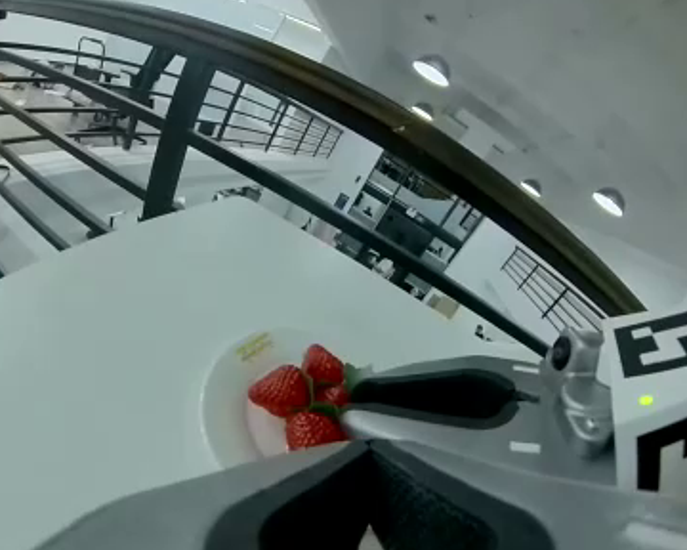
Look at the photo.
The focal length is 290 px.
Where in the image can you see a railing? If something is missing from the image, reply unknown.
[333, 92]
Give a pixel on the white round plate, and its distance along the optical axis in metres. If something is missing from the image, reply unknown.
[229, 394], 0.166 m
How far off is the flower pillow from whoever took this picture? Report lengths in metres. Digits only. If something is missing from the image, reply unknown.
unknown
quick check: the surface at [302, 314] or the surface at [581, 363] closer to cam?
surface at [581, 363]
